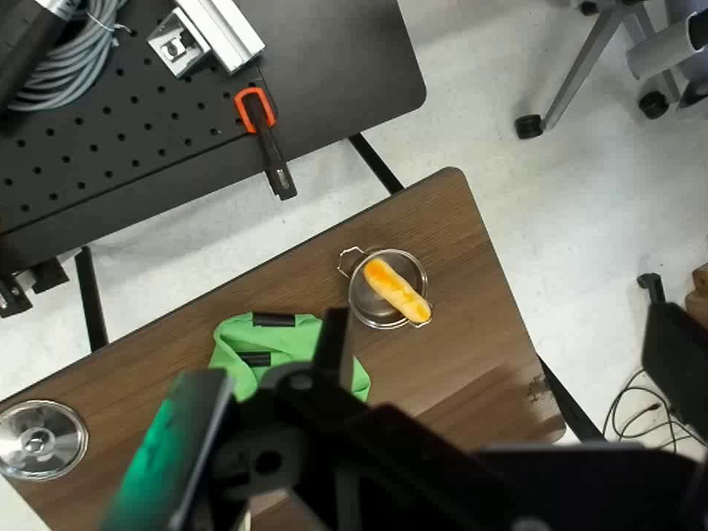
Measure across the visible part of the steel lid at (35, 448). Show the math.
Physical size ≈ 9.5 cm
Edges: (35, 400), (35, 481)
Apparent size = 481 - 400 = 81 px
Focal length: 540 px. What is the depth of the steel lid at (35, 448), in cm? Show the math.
Distance from the camera = focal length · physical size / apparent size = 540 · 9.5 / 81 = 63.3 cm
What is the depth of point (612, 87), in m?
1.47
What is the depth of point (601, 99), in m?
1.46
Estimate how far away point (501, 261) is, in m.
1.49
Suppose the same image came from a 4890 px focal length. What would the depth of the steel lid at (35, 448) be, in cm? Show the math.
Distance from the camera = focal length · physical size / apparent size = 4890 · 9.5 / 81 = 573.5 cm
